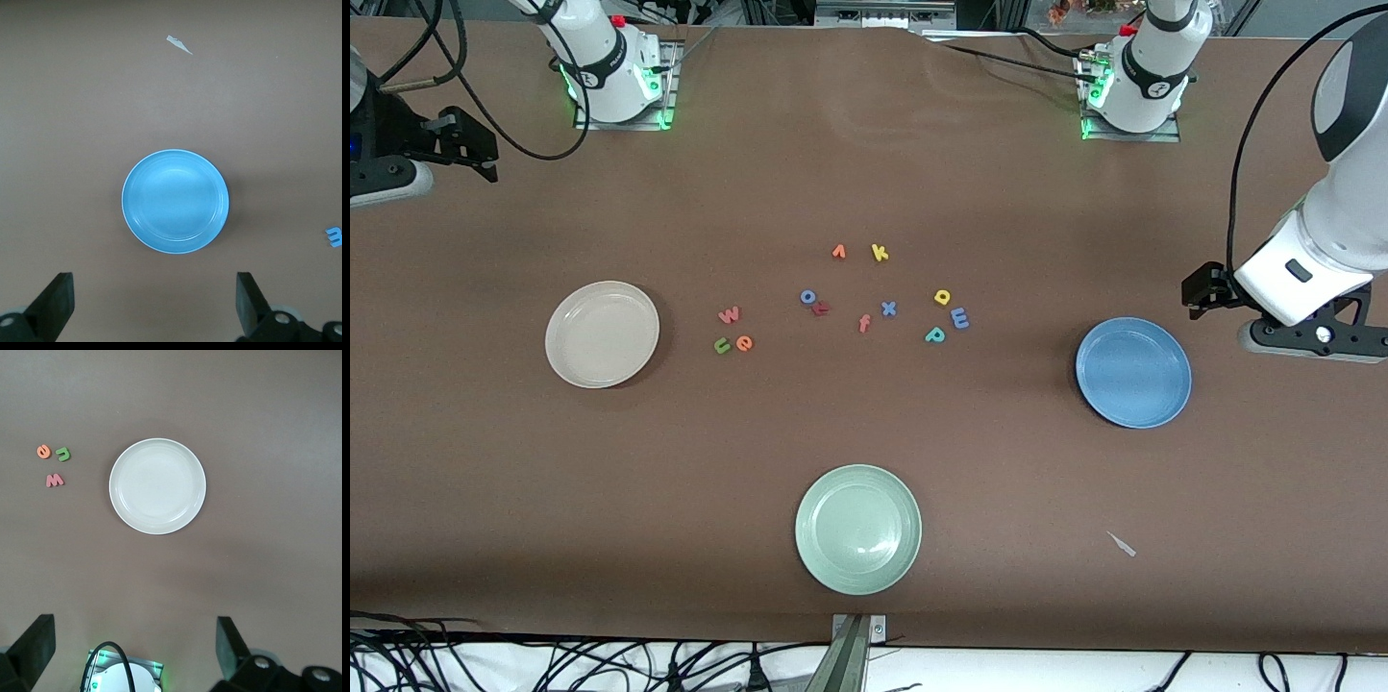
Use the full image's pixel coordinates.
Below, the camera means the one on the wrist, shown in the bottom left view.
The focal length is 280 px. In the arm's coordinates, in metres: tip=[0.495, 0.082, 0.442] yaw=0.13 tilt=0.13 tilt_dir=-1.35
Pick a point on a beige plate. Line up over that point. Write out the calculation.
Beige plate: pixel (157, 486)
Where the gripper would land: (146, 500)
Error right in the image ≈ 0.025 m
Error up in the image ≈ 0.028 m
Image right, in the arm's axes = (cos(yaw), sin(yaw)) = (cos(0.13), sin(0.13)) = (0.992, 0.130)
Image up, in the arm's axes = (-sin(yaw), cos(yaw)) = (-0.130, 0.992)
Move = error right × image right + error up × image up = 0.025 × (0.992, 0.130) + 0.028 × (-0.130, 0.992) = (0.021, 0.031) m
Goal = tip + move = (0.495, 0.082) + (0.021, 0.031) = (0.516, 0.113) m
Distance to move = √(0.021² + 0.031²) = 0.037 m
Lined up already (within 0.02 m)? 0.037 ≥ 0.02, so no
